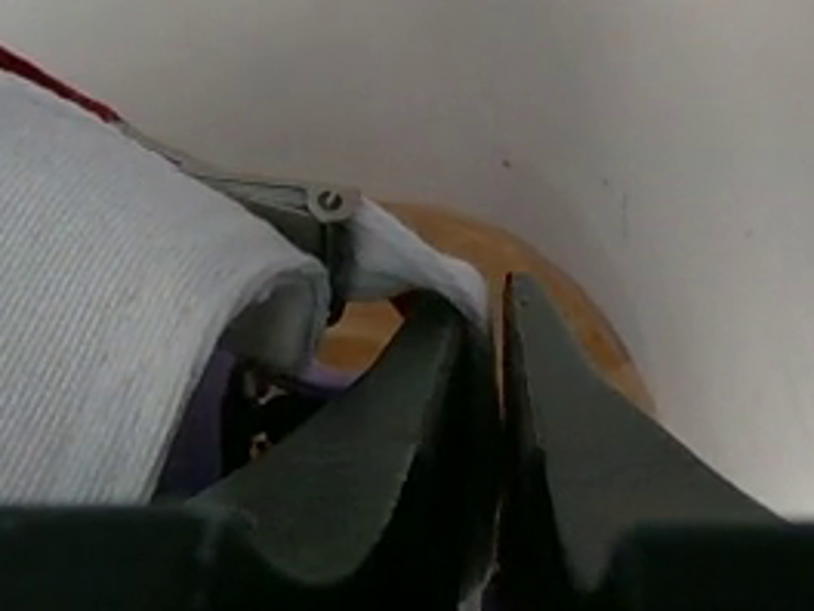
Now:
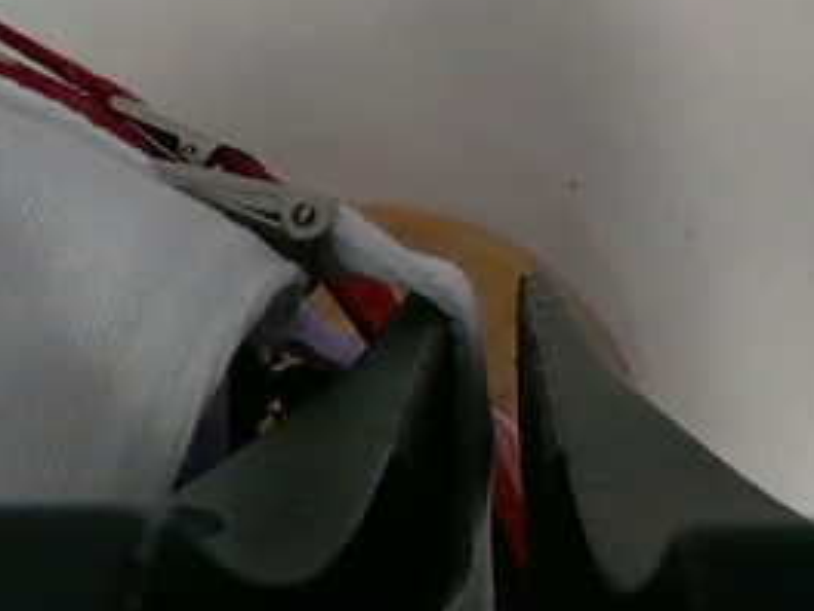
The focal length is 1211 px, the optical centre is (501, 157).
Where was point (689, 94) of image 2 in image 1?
[614, 60]
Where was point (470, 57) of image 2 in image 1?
[395, 42]
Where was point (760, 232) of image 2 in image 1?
[694, 194]
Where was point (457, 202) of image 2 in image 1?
[394, 188]
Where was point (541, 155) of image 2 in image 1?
[473, 135]
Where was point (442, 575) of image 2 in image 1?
on the gripper
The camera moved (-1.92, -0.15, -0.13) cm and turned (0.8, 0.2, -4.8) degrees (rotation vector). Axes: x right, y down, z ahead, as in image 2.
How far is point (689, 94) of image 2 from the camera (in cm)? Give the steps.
Match in image 1: (614, 60)
Lens distortion: small
Without the rotation = (614, 60) rotated by (-0.8, -0.2, 4.8) degrees = (617, 87)
Disparity in x = 617 - 689 = -72 px
Pixels from centre = 617 - 501 = 116 px
Depth = (focal length × move right - pixels from centre × move ahead) / disparity = (1211 × (-1.92) - 116 × (-0.13)) / (-72) = (-2325.12 - (-15.08)) / (-72) = -2310.04 / (-72) = 32.1 cm
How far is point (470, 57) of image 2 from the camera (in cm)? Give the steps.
Match in image 1: (395, 42)
Lens distortion: small
Without the rotation = (395, 42) rotated by (-0.8, -0.2, 4.8) degrees = (400, 50)
Disparity in x = 400 - 470 = -70 px
Pixels from centre = 400 - 501 = -101 px
Depth = (focal length × move right - pixels from centre × move ahead) / disparity = (1211 × (-1.92) - (-101) × (-0.13)) / (-70) = (-2325.12 - 13.13) / (-70) = -2338.25 / (-70) = 33.4 cm
